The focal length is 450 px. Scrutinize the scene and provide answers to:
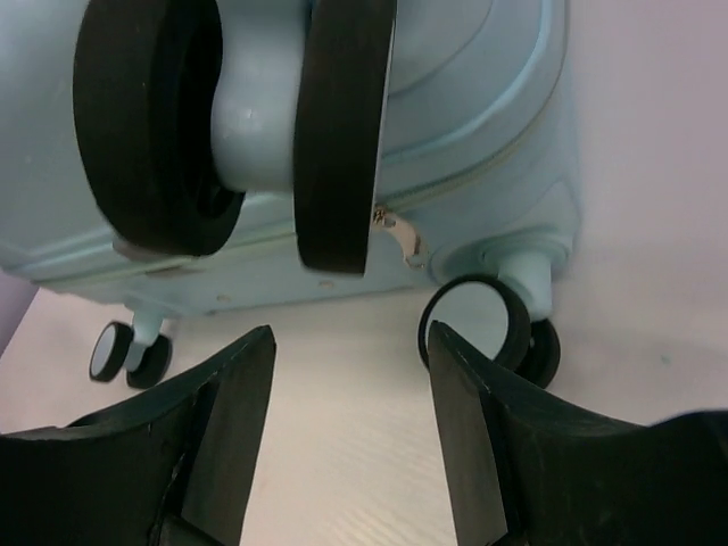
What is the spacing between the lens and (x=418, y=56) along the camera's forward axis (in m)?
0.132

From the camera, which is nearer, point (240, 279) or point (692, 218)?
point (692, 218)

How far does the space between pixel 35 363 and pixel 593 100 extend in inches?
27.04

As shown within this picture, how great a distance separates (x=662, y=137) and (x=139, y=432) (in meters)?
0.278

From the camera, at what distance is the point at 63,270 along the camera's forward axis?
31.5cm

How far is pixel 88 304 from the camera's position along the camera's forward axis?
564 millimetres

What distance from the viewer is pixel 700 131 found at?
0.230 meters

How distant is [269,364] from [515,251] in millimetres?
137

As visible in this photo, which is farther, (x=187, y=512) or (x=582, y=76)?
(x=582, y=76)

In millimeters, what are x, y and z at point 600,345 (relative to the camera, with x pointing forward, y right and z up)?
(214, 112, -33)

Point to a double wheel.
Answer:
(336, 137)

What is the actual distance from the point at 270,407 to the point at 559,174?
0.239 m

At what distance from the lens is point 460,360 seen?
0.110 meters

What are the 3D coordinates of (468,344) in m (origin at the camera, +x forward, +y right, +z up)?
(0.124, 0.028, -0.019)

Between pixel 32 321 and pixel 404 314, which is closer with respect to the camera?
pixel 404 314

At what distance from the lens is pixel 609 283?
0.734 ft

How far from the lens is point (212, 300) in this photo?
0.365 meters

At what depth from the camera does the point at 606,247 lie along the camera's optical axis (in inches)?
9.13
